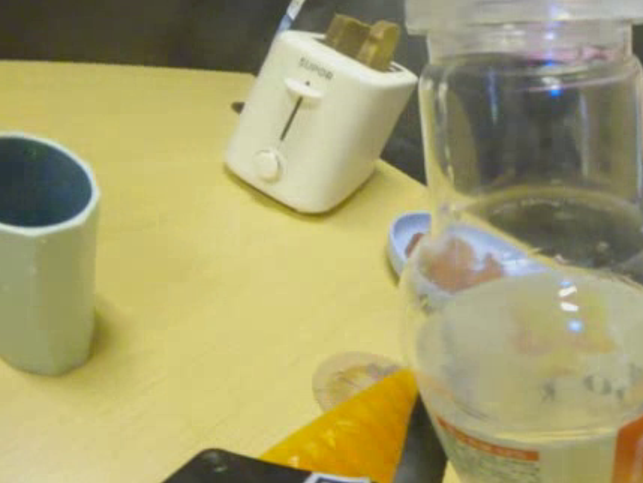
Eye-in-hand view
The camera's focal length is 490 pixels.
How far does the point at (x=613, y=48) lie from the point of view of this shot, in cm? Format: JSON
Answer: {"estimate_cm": 6.4}
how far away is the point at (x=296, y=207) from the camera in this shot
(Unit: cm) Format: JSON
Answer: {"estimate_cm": 53.6}
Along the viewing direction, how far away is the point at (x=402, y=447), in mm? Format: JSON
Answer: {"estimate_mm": 107}
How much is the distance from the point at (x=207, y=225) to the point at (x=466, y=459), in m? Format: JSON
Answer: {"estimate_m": 0.382}
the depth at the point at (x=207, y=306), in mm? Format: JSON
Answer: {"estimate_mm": 359}
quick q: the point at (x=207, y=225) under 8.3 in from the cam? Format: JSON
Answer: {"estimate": false}
